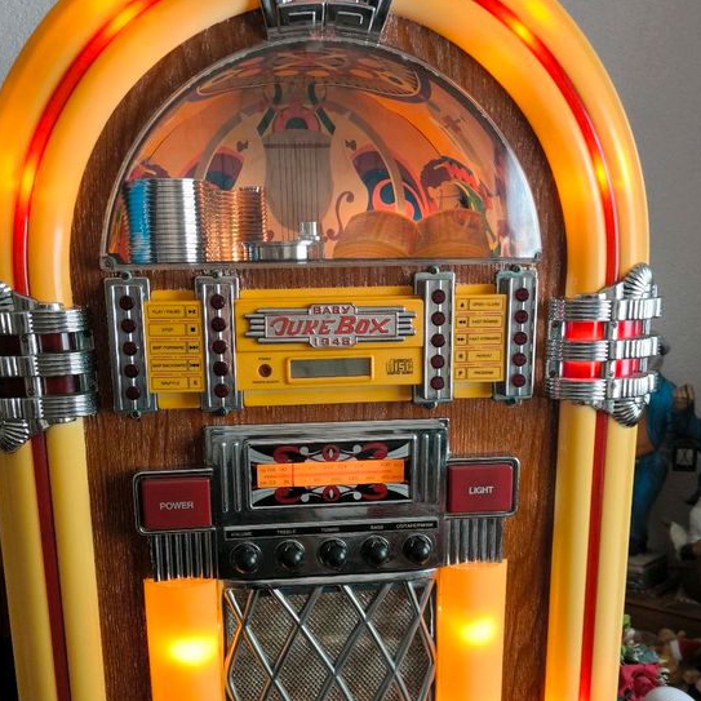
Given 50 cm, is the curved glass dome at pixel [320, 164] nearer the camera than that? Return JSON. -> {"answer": false}
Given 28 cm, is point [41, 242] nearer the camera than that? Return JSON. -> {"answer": false}
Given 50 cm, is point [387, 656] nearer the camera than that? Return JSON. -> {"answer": false}
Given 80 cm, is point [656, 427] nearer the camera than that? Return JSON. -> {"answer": false}
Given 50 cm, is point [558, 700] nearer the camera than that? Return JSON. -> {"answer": false}
